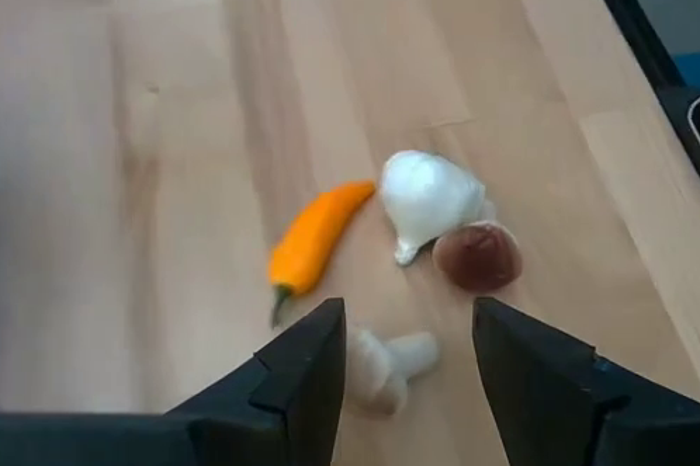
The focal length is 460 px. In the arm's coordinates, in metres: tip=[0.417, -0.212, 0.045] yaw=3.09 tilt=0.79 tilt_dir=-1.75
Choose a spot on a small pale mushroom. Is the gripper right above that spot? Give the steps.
Small pale mushroom: pixel (390, 367)
Spot straight below the gripper: (393, 347)
Error right in the picture ≈ -0.002 m
Error up in the picture ≈ -0.006 m
Picture right, in the arm's axes = (cos(yaw), sin(yaw)) = (cos(3.09), sin(3.09)) = (-0.999, 0.052)
Picture up, in the arm's axes = (-sin(yaw), cos(yaw)) = (-0.052, -0.999)
Move = error right · picture right + error up · picture up = -0.002 · (-0.999, 0.052) + (-0.006) · (-0.052, -0.999) = (0.002, 0.006) m
Target = tip + move = (0.417, -0.212) + (0.002, 0.006) = (0.419, -0.206) m
Distance to move = √(0.002² + 0.006²) = 0.006 m
Lined up (within 0.02 m)? 0.006 < 0.02, so yes
